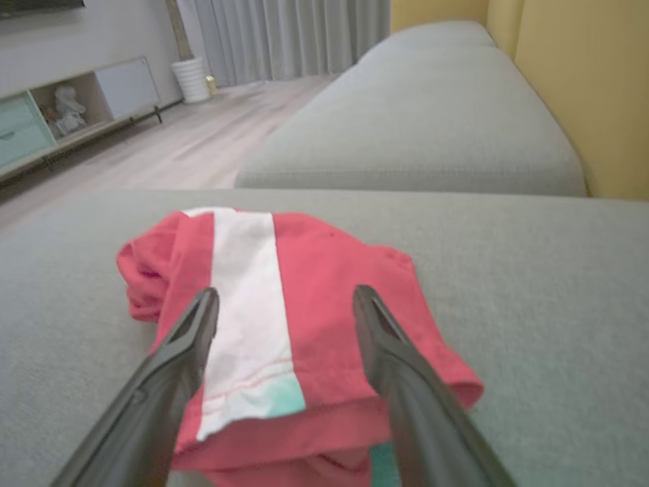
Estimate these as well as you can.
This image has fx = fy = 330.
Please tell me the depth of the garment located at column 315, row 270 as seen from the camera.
Around 17 cm
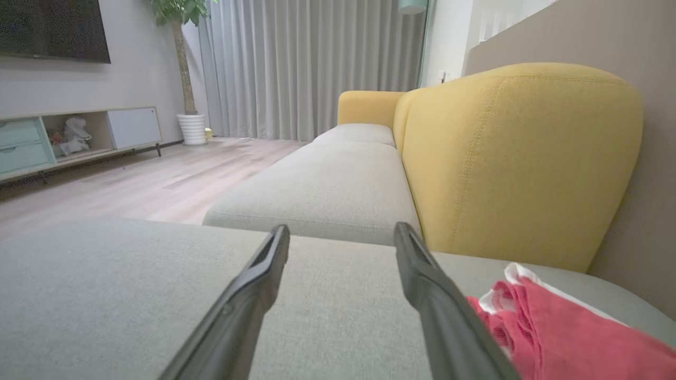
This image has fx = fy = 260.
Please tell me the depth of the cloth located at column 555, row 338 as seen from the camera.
Around 16 cm
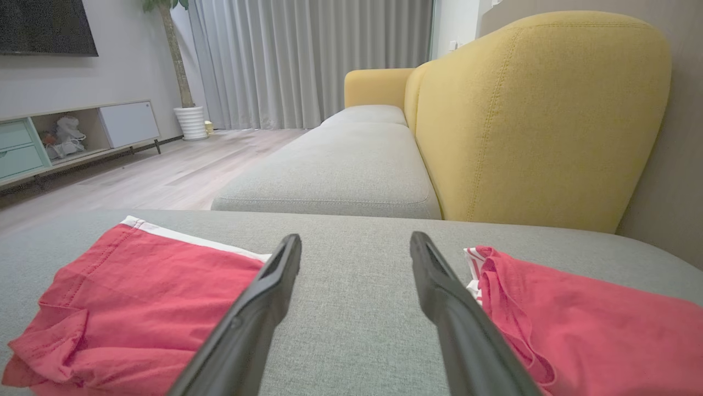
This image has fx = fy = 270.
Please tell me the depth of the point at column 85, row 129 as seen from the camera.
Around 206 cm
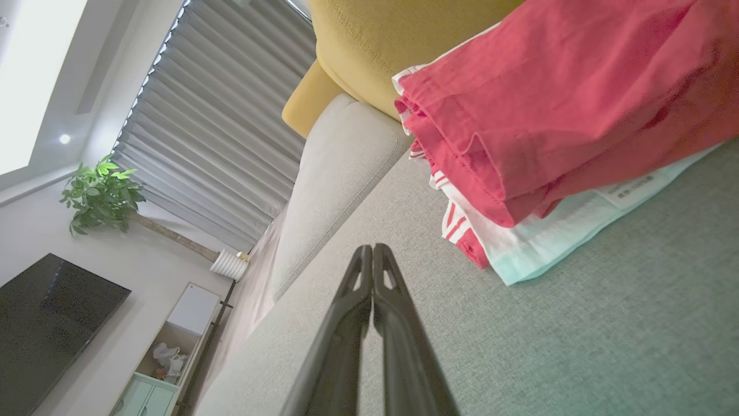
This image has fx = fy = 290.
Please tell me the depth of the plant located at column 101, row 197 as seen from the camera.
Around 279 cm
